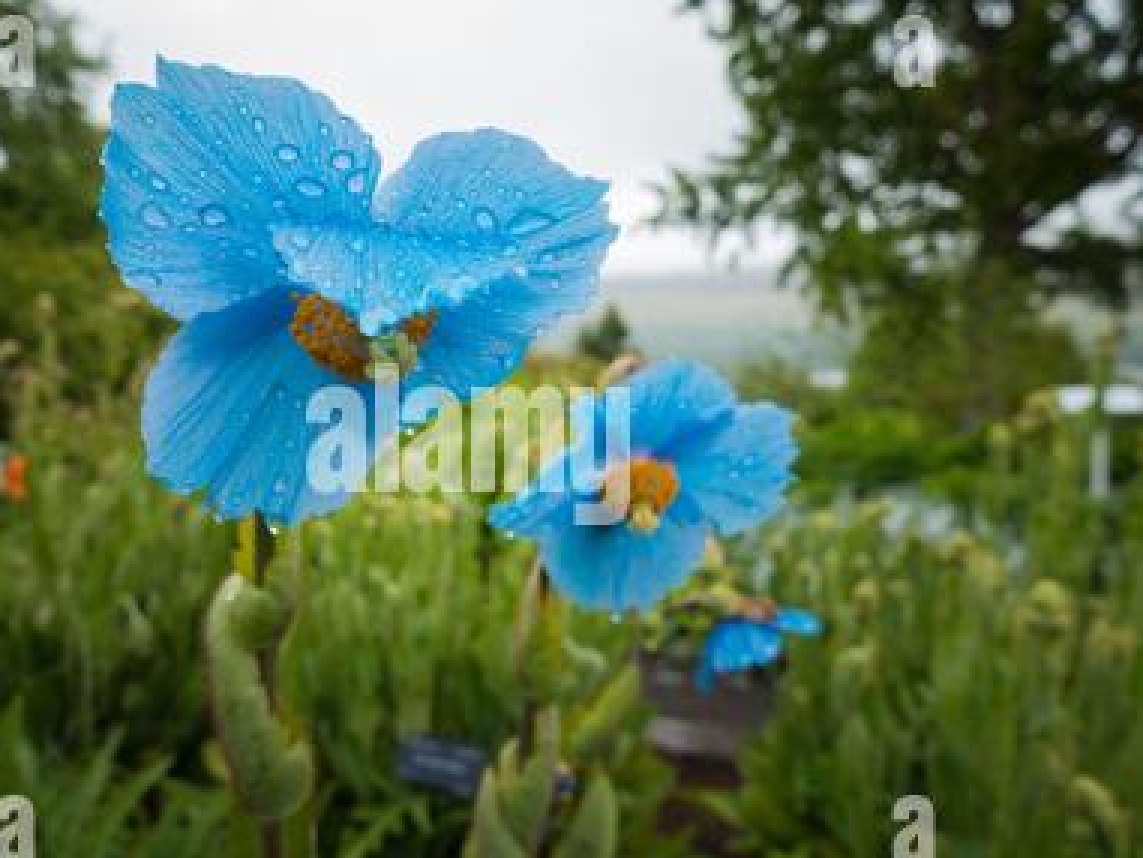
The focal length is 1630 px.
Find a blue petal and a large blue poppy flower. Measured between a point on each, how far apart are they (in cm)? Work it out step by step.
Blue petal: at (223, 181), depth ~ 30.1 cm
Large blue poppy flower: at (325, 271), depth ~ 28.7 cm
Gap across the image ~ 2.7 cm
Depth gap = 30.1 - 28.7 = 1.4 cm
Total distance = sqrt(gap across the image**2 + depth gap**2) = sqrt(2.7**2 + 1.4**2) = 3.0 cm
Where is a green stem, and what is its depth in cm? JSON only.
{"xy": [268, 664], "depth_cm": 36.8}
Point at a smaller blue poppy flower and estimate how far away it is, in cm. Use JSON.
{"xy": [652, 484], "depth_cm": 43.6}
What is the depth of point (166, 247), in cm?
30.0
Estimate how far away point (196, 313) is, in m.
0.305
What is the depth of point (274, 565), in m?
0.345
